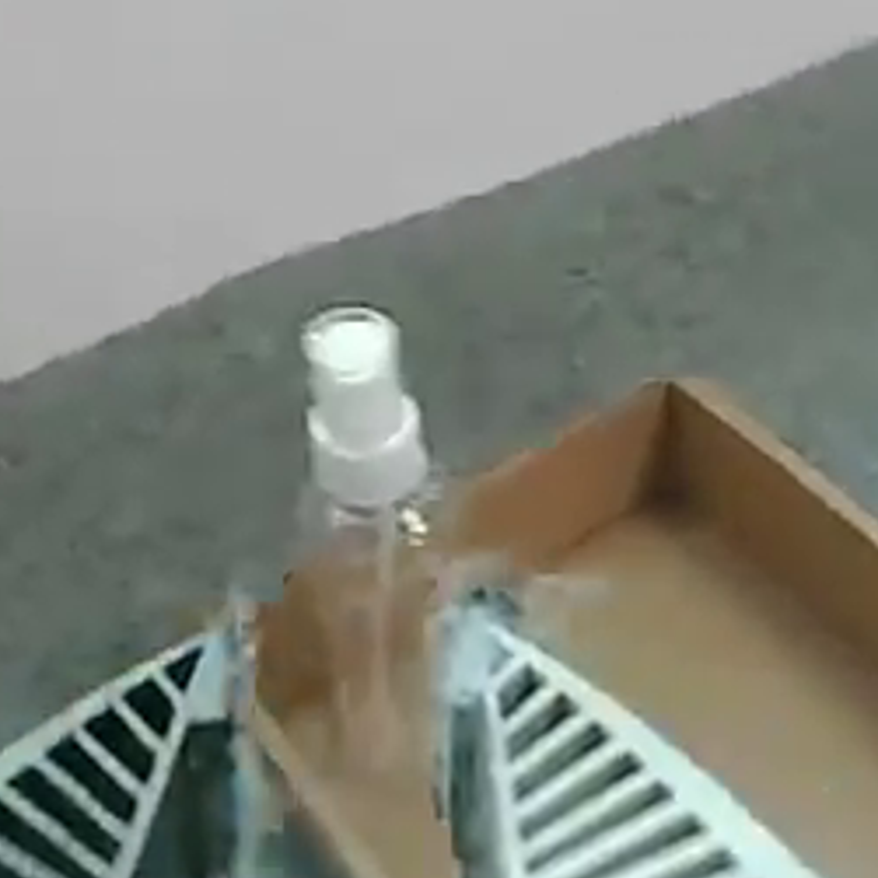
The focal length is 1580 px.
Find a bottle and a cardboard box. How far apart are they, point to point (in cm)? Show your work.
Bottle: at (372, 529), depth ≈ 34.1 cm
Cardboard box: at (739, 606), depth ≈ 42.0 cm
Difference across the image ≈ 10.5 cm
Depth difference = 42.0 − 34.1 = 7.9 cm
Straight-line distance = √(difference across the image² + depth difference²) = √(10.5² + 7.9²) = 13.1 cm
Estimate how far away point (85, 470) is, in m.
0.503
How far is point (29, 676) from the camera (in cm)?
44.9
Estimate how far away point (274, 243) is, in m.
0.548
